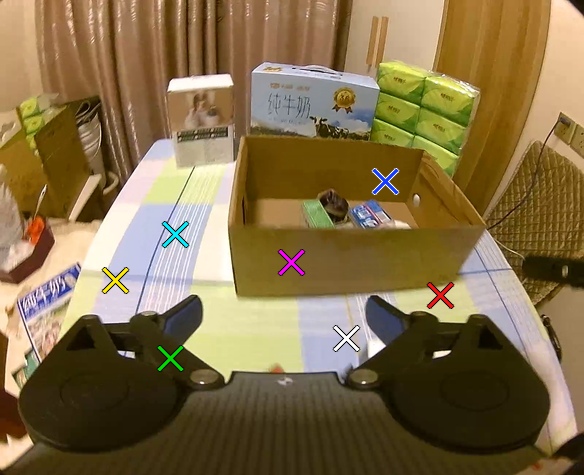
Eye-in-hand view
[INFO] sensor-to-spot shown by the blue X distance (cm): 48.3
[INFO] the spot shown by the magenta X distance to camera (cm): 30.2
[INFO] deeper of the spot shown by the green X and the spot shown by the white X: spot shown by the white X
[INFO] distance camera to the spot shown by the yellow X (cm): 34.5
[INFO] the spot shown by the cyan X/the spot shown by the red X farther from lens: spot shown by the cyan X
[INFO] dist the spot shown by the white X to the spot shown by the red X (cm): 17.6
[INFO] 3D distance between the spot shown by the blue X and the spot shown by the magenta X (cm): 28.9
